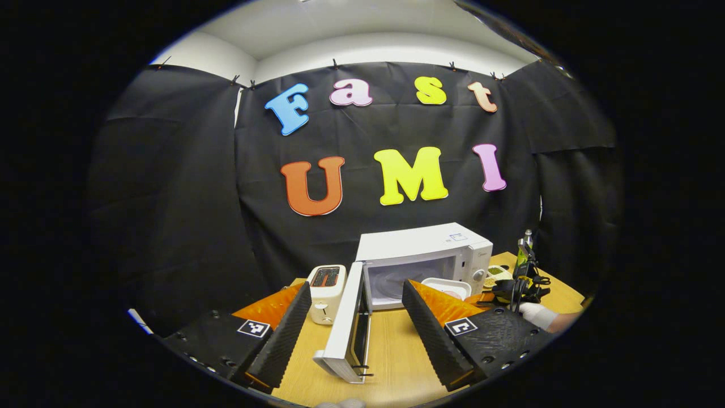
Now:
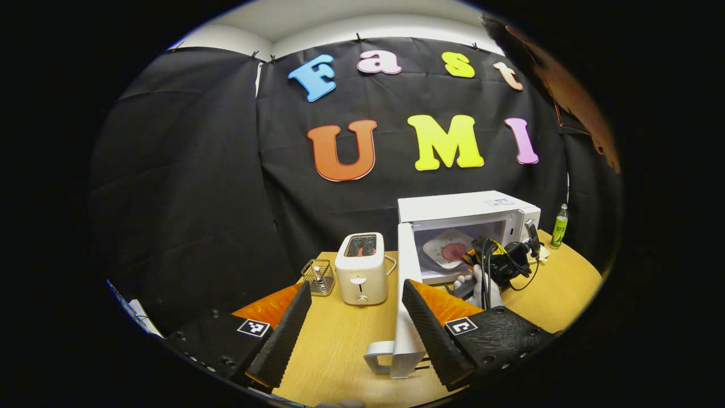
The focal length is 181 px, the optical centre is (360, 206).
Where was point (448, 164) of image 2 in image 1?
[412, 198]
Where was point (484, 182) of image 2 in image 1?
[447, 213]
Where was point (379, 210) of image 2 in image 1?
[346, 242]
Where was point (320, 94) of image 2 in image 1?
[294, 128]
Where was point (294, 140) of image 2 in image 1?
[269, 174]
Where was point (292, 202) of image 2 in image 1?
[268, 232]
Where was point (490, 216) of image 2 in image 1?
[441, 253]
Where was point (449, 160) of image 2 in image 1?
[413, 194]
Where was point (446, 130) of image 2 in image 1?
[411, 164]
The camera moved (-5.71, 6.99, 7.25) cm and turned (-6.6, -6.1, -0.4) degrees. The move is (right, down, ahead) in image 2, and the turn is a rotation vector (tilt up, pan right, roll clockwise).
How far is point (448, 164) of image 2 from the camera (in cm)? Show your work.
In image 1: (412, 198)
Lens distortion: too large to triangulate
Estimated depth ≈ 72.0 cm
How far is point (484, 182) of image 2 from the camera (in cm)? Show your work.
In image 1: (447, 213)
Lens distortion: too large to triangulate
Estimated depth ≈ 70.3 cm
